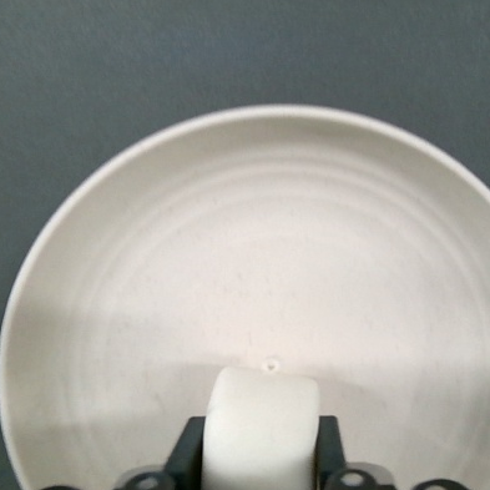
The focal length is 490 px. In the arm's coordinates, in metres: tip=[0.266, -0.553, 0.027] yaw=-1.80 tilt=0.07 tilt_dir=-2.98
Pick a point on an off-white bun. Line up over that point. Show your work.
Off-white bun: at (259, 478)
Going straight down, the gripper lands at: (264, 464)
Error right in the picture ≈ 0.000 m
Error up in the picture ≈ 0.013 m, after correcting for the viewing angle (in raw pixels, the point is below the landing spot)
Picture right, in the arm's axes = (cos(yaw), sin(yaw)) = (cos(-1.80), sin(-1.80)) = (-0.227, -0.974)
Picture up, in the arm's axes = (-sin(yaw), cos(yaw)) = (0.974, -0.227)
Move = error right · picture right + error up · picture up = 0.000 · (-0.227, -0.974) + 0.013 · (0.974, -0.227) = (0.013, -0.003) m
Target = tip + move = (0.266, -0.553) + (0.013, -0.003) = (0.279, -0.556) m
Distance to move = √(0.013² + (-0.003)²) = 0.013 m
Lined up already (within 0.02 m)? 0.013 < 0.02, so yes
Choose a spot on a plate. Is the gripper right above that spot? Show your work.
Plate: at (279, 253)
Going straight down, the gripper lands at: (264, 464)
Error right in the picture ≈ 0.007 m
Error up in the picture ≈ 0.068 m
Picture right, in the arm's axes = (cos(yaw), sin(yaw)) = (cos(-1.80), sin(-1.80)) = (-0.227, -0.974)
Picture up, in the arm's axes = (-sin(yaw), cos(yaw)) = (0.974, -0.227)
Move = error right · picture right + error up · picture up = 0.007 · (-0.227, -0.974) + 0.068 · (0.974, -0.227) = (0.065, -0.022) m
Target = tip + move = (0.266, -0.553) + (0.065, -0.022) = (0.331, -0.575) m
Distance to move = √(0.065² + (-0.022)²) = 0.069 m
Lined up (within 0.02 m)? 0.069 ≥ 0.02, so no
